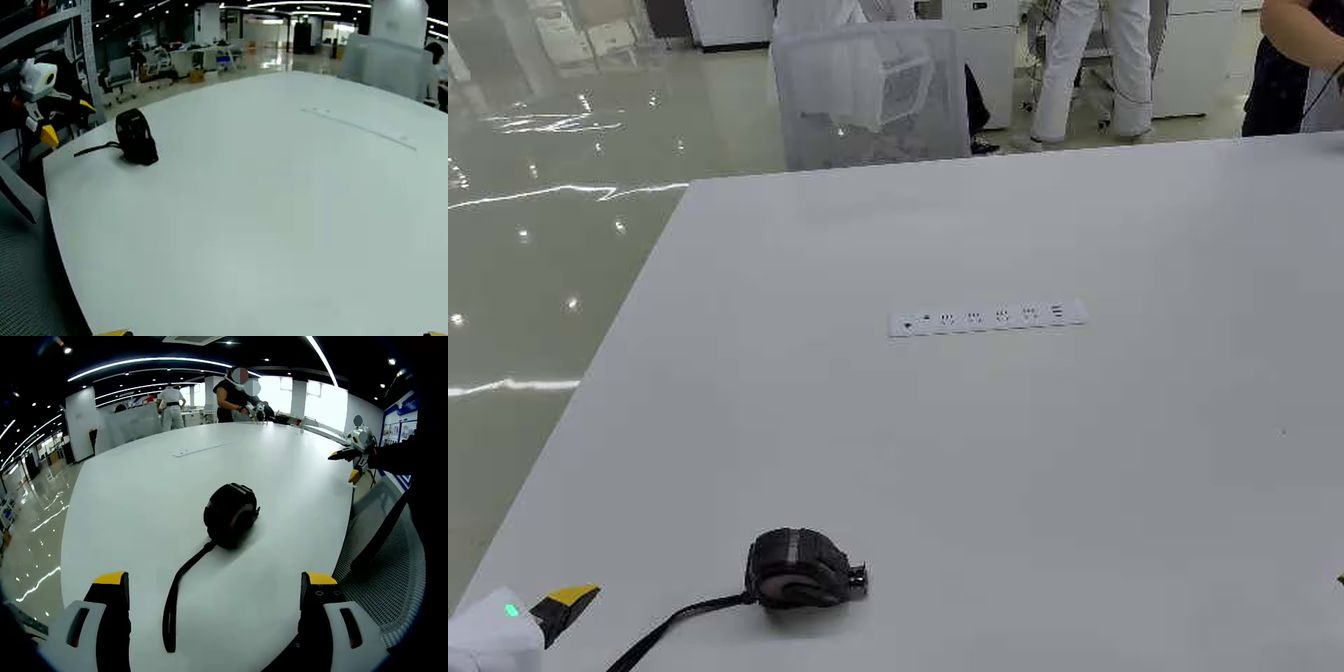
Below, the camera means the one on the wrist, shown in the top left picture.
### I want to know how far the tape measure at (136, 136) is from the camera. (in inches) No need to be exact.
16 in

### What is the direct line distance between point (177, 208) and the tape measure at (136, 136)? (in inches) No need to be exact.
7 in

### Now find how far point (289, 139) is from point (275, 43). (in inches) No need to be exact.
235 in

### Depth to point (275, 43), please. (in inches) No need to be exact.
215 in

